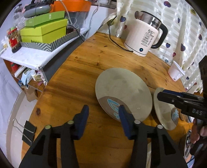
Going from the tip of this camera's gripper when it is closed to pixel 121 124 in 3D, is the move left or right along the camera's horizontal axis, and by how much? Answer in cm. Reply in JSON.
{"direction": "right", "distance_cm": 3.8}

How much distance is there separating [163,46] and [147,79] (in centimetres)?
47.4

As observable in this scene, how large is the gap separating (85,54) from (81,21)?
1.243 feet

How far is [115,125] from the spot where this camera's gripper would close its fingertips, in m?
0.051

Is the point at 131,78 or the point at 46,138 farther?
the point at 131,78

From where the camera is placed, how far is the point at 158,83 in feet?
0.866

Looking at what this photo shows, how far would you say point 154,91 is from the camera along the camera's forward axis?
0.230 meters

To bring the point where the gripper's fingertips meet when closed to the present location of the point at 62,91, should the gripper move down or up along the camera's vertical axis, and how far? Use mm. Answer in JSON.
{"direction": "up", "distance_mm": 23}

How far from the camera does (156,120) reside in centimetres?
16.7

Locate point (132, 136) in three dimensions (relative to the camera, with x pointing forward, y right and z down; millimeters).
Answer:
(63, 30, 49)

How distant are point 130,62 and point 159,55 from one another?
0.453 m

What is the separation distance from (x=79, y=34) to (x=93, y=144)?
47.4 cm

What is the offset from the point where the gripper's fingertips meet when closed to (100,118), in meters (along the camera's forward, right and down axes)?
(0.015, -0.005, 0.027)

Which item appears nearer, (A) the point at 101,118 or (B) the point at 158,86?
(A) the point at 101,118

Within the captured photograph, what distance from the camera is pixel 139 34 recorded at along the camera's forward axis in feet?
0.926

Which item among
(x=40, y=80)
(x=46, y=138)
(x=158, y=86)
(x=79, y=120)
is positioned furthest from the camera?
(x=40, y=80)

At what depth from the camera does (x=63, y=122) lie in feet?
0.404

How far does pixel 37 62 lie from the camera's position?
187mm

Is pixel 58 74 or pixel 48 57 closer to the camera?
pixel 58 74

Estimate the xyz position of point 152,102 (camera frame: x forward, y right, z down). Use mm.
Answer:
(200, 149, 47)

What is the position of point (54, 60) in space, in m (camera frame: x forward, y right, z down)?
(0.265, -0.197, -0.106)

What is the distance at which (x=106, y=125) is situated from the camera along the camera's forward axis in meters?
0.140

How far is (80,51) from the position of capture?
257mm

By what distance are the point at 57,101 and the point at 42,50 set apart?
0.244m

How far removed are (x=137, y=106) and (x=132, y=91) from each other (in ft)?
0.134

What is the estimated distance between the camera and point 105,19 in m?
0.348

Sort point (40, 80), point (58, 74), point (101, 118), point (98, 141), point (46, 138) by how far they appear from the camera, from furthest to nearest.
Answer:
point (40, 80), point (58, 74), point (101, 118), point (98, 141), point (46, 138)
